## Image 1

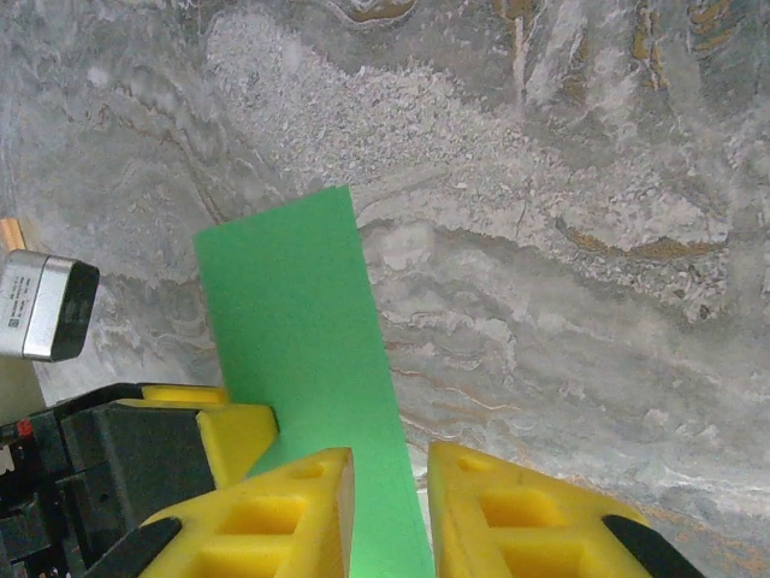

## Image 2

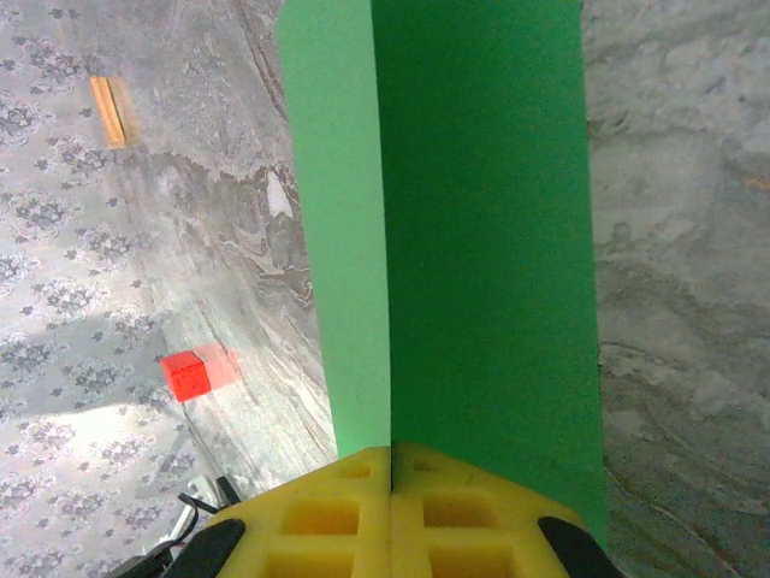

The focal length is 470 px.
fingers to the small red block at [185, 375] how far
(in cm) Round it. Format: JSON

{"result_cm": 38}

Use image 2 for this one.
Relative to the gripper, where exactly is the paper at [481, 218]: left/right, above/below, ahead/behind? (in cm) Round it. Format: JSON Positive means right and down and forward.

{"right_cm": 2, "down_cm": -5, "forward_cm": 1}

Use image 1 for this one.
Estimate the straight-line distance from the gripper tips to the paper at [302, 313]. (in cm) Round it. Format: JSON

{"result_cm": 12}

